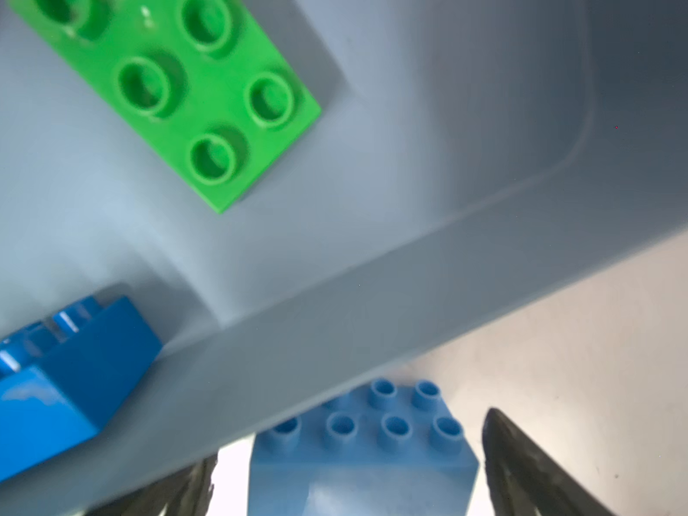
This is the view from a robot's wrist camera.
Query: How far does the camera sit from the blue brick @ (17,395)?
1: 218 mm
2: 142 mm
3: 93 mm
4: 60 mm
Result: 4
Query: Along the line the hand is pointing, how far ahead of the fingertips does the green brick @ (205,103) lie, in mm?
Result: 14 mm.
Query: Lateral offset, tool tip to the green brick @ (205,103)?
1: right 34 mm
2: left 34 mm
Result: 2
Query: Test item: indicate whether the blue brick @ (17,395) is located left or right of the gripper.
1: left
2: right
Result: 1
